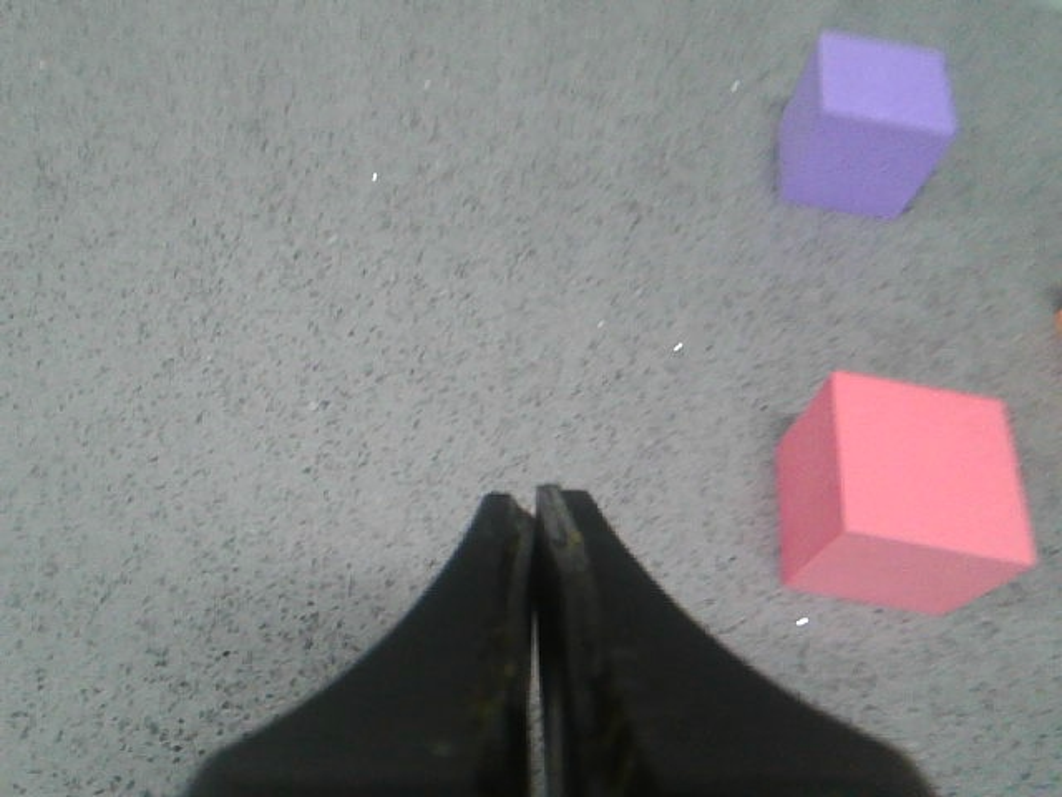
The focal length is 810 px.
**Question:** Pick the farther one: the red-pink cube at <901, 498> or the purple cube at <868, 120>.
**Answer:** The purple cube

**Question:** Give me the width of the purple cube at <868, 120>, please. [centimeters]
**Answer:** Roughly 8.3 cm

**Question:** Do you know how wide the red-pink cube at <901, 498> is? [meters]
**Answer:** Roughly 0.086 m

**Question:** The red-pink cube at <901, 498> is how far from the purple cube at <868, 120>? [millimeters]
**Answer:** Roughly 188 mm

